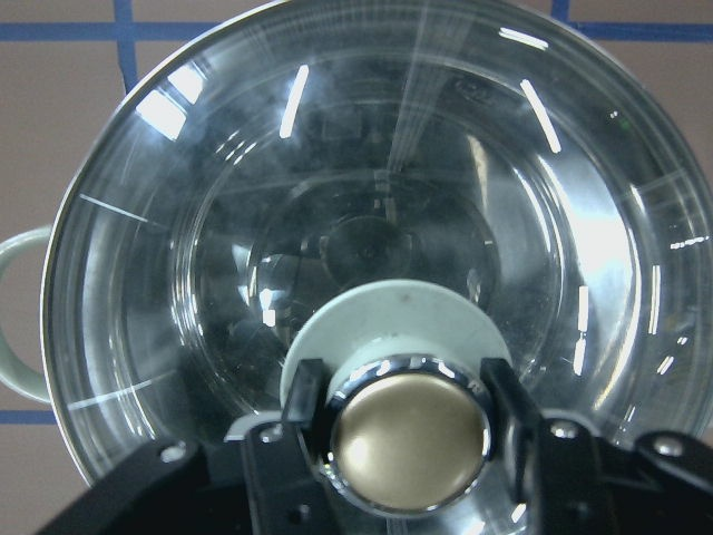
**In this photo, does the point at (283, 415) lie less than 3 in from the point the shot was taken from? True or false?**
False.

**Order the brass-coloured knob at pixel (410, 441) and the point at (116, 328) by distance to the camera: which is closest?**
brass-coloured knob at pixel (410, 441)

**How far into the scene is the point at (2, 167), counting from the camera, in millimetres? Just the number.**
306

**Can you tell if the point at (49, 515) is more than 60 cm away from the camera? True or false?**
False.

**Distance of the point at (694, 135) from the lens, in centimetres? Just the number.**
30

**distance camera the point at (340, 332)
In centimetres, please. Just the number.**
15

